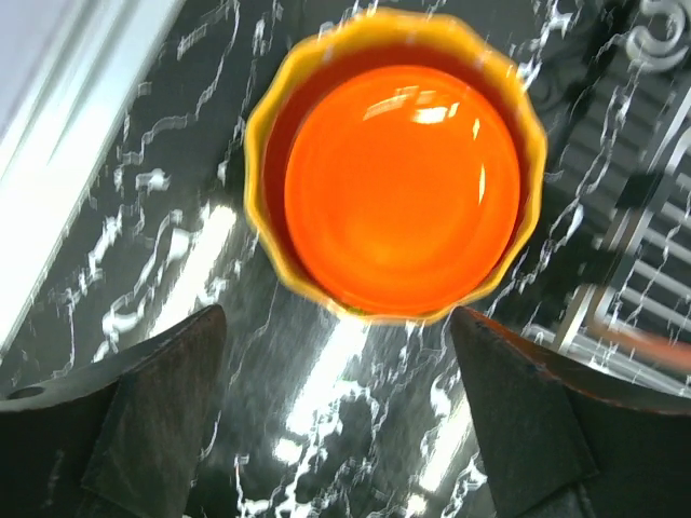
The straight-line distance between the gripper tips and the orange plate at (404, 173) is 0.148 metres.
